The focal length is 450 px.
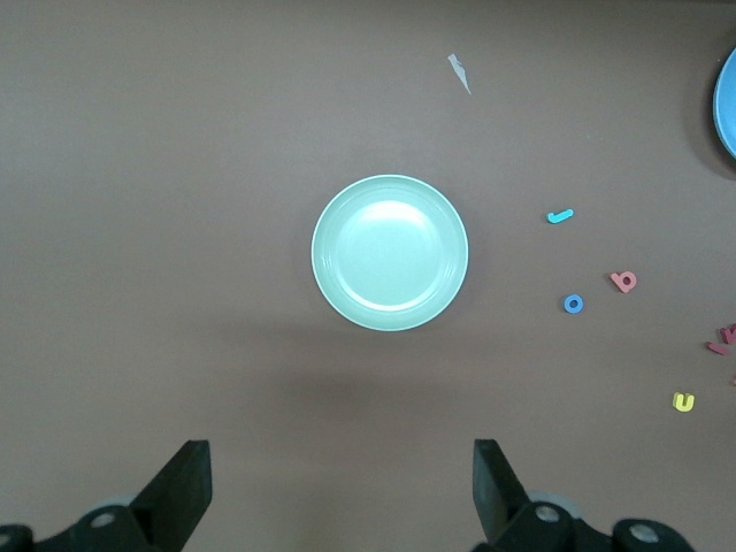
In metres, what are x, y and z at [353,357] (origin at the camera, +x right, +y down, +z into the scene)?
(-0.024, 0.103, 0.603)

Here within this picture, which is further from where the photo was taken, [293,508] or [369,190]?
[293,508]

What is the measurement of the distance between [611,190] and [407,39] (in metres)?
0.326

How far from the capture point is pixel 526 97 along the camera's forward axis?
565 mm

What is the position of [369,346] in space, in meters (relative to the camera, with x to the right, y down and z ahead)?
(-0.003, 0.089, 0.602)

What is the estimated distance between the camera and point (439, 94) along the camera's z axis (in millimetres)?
565

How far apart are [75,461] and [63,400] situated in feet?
0.293

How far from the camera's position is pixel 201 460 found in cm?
14.4

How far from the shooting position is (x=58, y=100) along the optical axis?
56.8 centimetres

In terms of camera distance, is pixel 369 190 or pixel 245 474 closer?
pixel 369 190

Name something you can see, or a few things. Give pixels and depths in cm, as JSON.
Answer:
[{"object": "green plate", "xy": [390, 252], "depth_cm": 58.3}]

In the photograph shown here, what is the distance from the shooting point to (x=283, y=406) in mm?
611

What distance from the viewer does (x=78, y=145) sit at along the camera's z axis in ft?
1.884

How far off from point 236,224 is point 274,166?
0.091 metres

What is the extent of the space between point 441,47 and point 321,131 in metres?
0.184

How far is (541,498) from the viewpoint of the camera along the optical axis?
62.3 centimetres

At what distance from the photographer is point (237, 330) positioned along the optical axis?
60.0cm
